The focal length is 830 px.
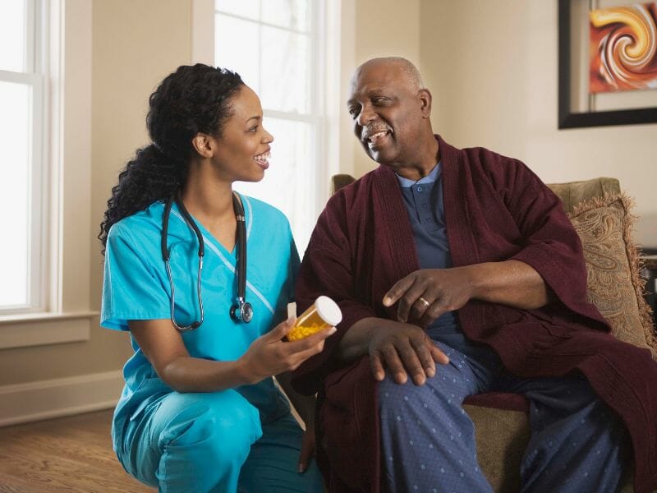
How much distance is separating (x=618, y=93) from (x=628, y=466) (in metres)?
3.38

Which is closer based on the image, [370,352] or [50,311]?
[370,352]

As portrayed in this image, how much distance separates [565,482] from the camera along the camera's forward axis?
154 centimetres

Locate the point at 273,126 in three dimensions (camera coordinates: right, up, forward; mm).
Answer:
(-303, 652, 4505)

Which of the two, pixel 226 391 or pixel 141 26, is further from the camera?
pixel 141 26

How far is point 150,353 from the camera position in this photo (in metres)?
1.64

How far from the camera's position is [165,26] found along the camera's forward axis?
147 inches

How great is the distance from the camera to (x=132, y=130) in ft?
11.9

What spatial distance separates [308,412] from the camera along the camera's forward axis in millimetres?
1839

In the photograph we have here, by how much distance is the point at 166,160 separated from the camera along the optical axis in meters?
1.85

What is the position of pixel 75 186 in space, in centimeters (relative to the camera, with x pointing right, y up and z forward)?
(-104, 25, 338)

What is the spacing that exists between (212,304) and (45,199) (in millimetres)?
1951

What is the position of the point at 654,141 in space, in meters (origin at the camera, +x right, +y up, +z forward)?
(1.73, 0.56, 4.38)

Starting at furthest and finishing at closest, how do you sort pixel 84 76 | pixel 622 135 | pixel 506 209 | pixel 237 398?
pixel 622 135, pixel 84 76, pixel 506 209, pixel 237 398

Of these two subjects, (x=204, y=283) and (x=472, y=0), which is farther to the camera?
(x=472, y=0)

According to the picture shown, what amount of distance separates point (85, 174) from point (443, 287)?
2.17 metres

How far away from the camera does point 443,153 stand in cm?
210

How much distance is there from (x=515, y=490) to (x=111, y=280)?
916 millimetres

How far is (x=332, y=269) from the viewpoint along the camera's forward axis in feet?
6.33

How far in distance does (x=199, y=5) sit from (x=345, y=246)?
2.30 m

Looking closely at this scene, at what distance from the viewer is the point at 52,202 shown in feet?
11.2

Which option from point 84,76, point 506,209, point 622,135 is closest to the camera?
point 506,209

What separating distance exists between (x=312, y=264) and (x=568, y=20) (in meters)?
3.32
